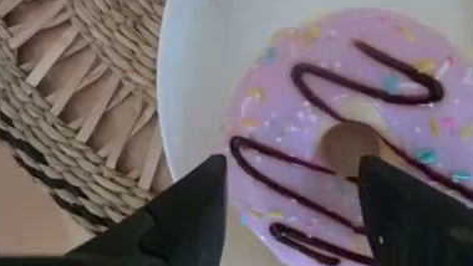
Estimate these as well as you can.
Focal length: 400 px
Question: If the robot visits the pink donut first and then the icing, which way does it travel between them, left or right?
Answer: Left

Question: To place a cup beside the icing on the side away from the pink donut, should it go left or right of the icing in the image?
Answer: Left

